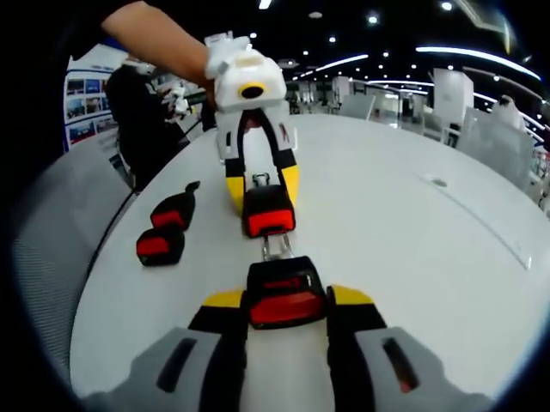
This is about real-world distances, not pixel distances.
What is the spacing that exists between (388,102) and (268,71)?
246.34 inches

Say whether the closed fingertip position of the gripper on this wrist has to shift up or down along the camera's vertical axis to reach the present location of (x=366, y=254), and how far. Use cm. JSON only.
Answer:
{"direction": "up", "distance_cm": 2.1}

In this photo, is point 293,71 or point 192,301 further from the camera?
point 293,71

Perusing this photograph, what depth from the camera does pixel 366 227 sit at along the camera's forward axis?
0.183 metres

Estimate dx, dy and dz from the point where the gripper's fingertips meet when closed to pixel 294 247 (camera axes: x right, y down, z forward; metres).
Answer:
(0.009, -0.026, 0.044)

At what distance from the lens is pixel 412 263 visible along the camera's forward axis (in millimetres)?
132

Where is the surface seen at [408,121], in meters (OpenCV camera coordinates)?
(3.938, -2.745, 4.082)

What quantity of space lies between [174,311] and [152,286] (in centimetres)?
4.3

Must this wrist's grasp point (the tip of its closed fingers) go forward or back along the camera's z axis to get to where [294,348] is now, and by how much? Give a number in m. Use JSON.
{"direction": "back", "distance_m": 0.034}

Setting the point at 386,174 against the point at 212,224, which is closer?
the point at 212,224

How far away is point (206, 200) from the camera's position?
266 mm

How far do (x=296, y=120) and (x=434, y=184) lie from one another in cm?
97.2

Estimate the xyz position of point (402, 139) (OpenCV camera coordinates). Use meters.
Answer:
(0.494, -0.288, 0.577)

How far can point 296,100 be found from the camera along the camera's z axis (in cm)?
534.7

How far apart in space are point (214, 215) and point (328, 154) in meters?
0.298

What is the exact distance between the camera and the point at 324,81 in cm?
490.7

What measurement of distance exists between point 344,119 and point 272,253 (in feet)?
3.757

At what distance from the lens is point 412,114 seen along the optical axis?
3874mm

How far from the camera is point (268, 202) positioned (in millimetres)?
184

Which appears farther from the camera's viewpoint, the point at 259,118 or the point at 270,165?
the point at 270,165

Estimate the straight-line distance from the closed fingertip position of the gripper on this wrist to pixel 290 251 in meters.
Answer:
0.047

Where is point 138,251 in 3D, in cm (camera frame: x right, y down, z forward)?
(-14.5, 4.3, 14.0)

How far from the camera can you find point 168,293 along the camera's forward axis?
0.419 ft

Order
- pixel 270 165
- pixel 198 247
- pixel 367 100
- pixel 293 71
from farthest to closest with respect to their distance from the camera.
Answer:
pixel 293 71, pixel 367 100, pixel 270 165, pixel 198 247

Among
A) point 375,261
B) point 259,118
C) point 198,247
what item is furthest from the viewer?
point 259,118

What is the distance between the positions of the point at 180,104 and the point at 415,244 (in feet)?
3.934

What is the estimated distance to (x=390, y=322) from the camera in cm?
9.3
